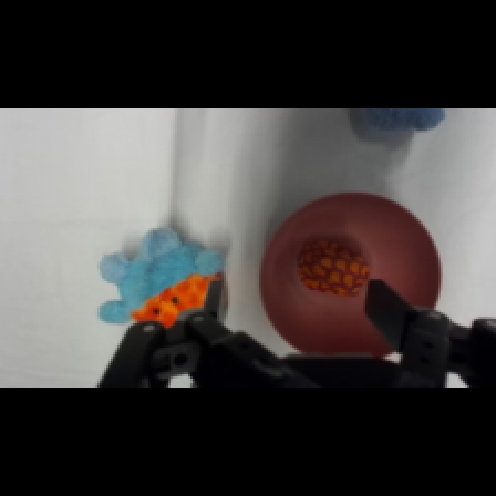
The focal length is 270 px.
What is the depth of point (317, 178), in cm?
31.3
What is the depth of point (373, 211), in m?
0.276
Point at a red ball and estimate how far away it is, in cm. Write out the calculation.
Location: (331, 266)
Endpoints: (300, 258), (366, 277)
Size in the image = sqrt((366 - 300)^2 + (277 - 258)^2) = 69 px
Physical size: about 7.8 cm
Depth = focal length * physical size / size in the image = 270 * 7.8 / 69 = 30.5 cm
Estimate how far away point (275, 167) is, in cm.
31.5
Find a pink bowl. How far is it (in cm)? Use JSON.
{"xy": [415, 238], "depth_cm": 26.9}
